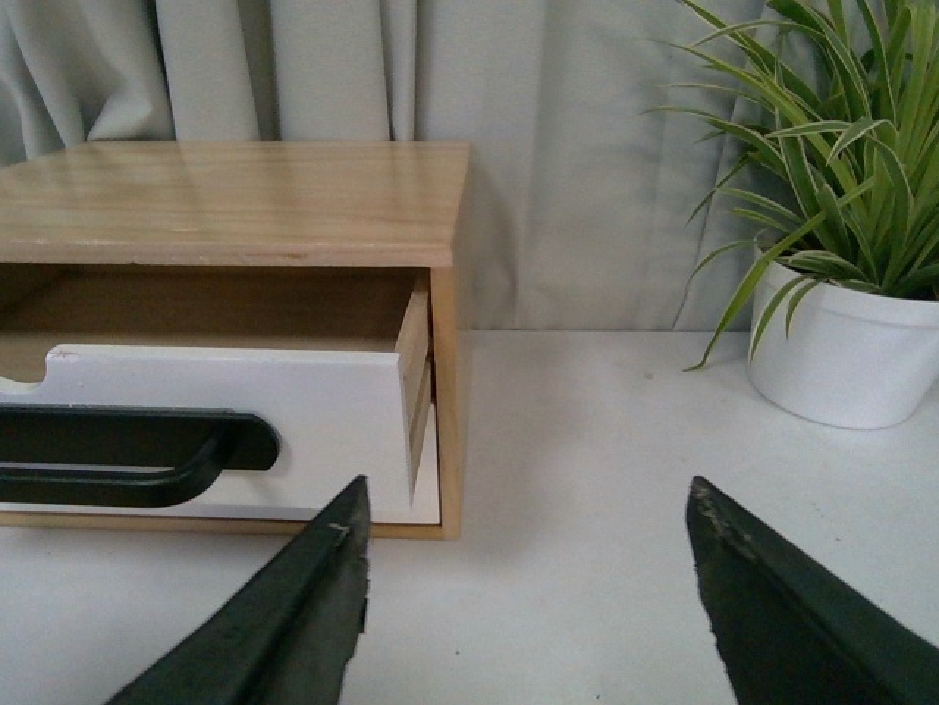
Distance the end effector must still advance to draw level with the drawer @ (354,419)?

about 113 millimetres

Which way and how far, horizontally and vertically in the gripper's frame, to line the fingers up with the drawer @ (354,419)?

left: 54 millimetres, down: 67 millimetres

